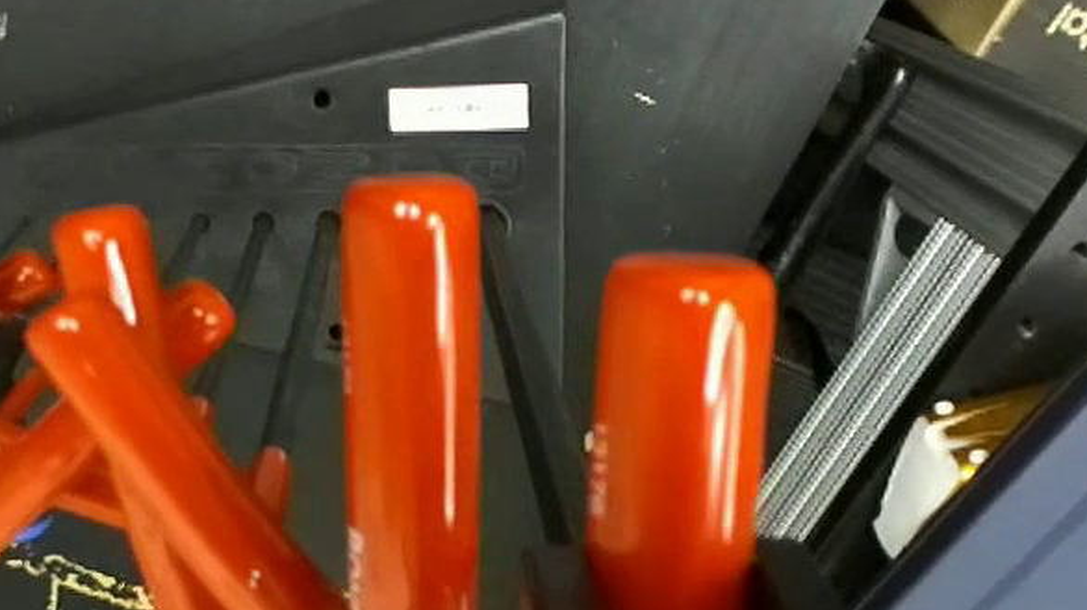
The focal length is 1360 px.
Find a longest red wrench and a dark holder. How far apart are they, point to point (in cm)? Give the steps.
Longest red wrench: at (679, 427), depth ≈ 15.5 cm
Dark holder: at (271, 130), depth ≈ 43.7 cm
Difference across the image ≈ 13.1 cm
Depth difference = 43.7 - 15.5 = 28.2 cm
Distance = √(difference across the image² + depth difference²) = √(13.1² + 28.2²) = 31.1 cm
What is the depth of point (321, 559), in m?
0.501
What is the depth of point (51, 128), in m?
0.443
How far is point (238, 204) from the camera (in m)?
0.446
